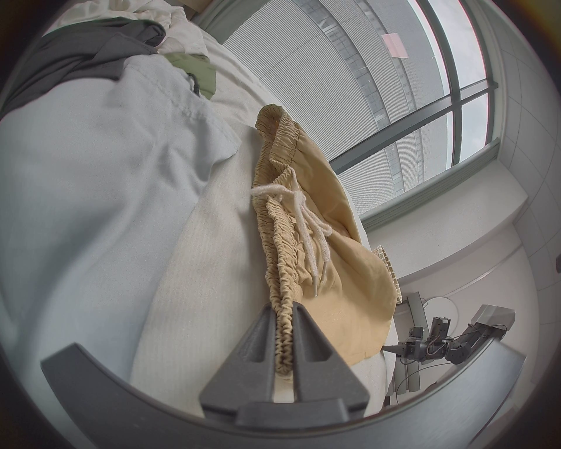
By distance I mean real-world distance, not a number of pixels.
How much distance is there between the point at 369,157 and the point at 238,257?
5.097 feet

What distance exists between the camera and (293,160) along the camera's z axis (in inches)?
6.23

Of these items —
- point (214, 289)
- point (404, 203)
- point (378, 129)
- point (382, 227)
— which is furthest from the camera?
point (382, 227)

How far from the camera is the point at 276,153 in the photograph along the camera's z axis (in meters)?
0.15

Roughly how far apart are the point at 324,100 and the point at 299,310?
4.363 feet

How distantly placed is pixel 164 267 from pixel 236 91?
0.36m

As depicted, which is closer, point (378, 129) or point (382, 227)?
point (378, 129)

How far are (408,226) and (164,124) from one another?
229.4 centimetres

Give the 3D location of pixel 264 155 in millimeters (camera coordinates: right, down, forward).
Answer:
(-18, -82, 168)

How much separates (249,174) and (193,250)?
0.347 feet

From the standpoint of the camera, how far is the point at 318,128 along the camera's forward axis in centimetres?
109.7

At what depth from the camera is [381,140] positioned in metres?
1.07

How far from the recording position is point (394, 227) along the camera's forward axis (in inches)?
67.08

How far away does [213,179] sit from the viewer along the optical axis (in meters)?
0.12

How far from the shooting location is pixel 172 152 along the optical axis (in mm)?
82

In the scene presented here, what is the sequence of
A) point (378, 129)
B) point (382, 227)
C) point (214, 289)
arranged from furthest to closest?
point (382, 227), point (378, 129), point (214, 289)

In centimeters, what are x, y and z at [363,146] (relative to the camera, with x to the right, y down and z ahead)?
(76.2, -72.0, 118.2)

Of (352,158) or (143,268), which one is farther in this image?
(352,158)

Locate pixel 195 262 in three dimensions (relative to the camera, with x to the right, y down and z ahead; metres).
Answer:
(-0.049, 0.022, 0.080)

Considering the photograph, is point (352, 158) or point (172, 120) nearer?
point (172, 120)

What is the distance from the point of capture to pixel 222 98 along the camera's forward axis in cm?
19.5

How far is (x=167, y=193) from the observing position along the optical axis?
7.3cm

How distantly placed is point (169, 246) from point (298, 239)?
8.6cm
